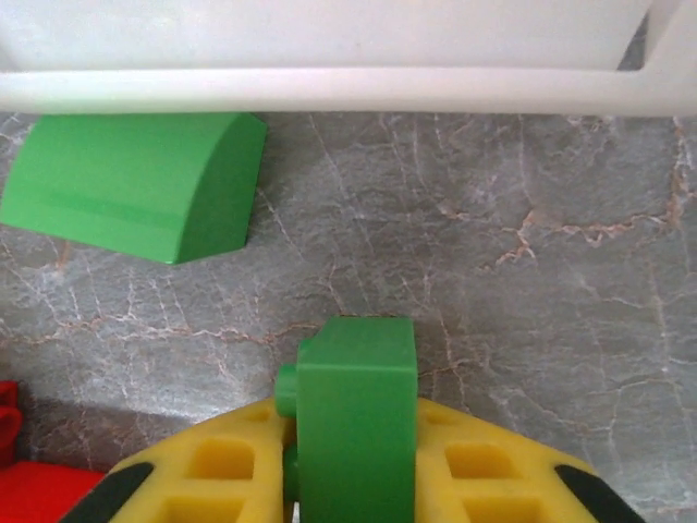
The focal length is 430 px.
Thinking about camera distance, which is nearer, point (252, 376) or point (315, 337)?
point (315, 337)

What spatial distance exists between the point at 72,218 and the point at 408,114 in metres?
0.066

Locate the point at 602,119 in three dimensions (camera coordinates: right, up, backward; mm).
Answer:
(52, 29, -88)

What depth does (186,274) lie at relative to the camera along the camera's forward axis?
10.0 centimetres

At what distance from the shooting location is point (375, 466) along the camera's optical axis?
0.066m

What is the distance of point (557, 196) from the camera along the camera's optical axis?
90mm

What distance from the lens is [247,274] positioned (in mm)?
99

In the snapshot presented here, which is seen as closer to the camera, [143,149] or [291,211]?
[143,149]

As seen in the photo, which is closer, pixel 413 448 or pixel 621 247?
pixel 413 448

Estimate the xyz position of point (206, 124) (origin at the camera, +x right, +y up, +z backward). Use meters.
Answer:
(-0.025, 0.023, -0.073)

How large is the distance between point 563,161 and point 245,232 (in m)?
0.070

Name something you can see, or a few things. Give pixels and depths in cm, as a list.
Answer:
- curved green brick [136,182]: 6.9 cm

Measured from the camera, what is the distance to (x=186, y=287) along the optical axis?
0.101 m

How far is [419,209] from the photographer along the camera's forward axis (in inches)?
3.68

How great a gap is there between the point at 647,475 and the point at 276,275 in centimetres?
9.6

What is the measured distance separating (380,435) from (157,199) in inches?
2.01

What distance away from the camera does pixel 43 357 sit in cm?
10.7

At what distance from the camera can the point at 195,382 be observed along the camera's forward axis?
0.339 ft
